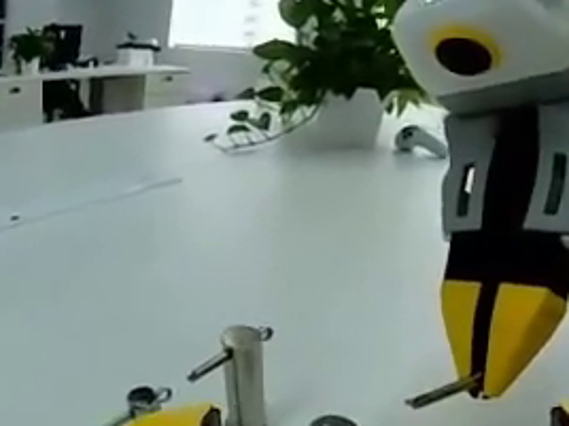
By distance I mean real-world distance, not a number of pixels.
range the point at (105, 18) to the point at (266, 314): 559.9 cm
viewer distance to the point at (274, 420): 23.2 cm
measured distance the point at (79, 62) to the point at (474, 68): 382.9 cm
